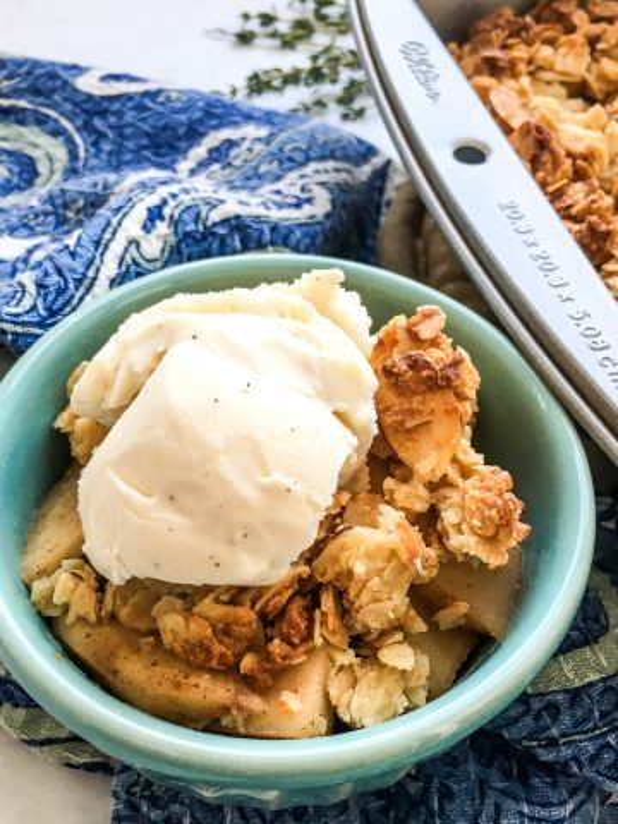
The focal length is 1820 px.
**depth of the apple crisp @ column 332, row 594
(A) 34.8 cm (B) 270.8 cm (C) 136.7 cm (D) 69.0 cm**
(A) 34.8 cm

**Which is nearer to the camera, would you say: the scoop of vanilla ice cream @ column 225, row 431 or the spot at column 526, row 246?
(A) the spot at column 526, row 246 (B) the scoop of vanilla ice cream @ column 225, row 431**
(B) the scoop of vanilla ice cream @ column 225, row 431

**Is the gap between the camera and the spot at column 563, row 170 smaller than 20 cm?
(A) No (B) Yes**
(A) No

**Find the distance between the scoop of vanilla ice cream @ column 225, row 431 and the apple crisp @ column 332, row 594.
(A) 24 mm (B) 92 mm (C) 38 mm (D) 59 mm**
(C) 38 mm

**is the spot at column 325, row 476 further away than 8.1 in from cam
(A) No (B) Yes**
(B) Yes

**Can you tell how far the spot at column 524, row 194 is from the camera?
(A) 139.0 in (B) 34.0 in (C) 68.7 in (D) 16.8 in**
(D) 16.8 in

